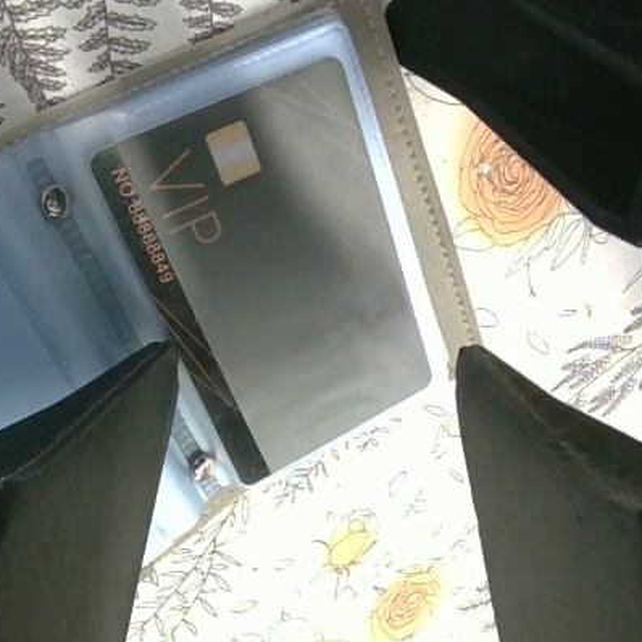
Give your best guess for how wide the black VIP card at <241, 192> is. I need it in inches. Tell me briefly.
Somewhere near 2.1in.
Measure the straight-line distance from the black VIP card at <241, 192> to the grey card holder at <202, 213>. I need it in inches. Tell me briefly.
Roughly 0.4in.
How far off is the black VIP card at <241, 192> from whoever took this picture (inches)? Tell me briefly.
The depth is 5.6in.
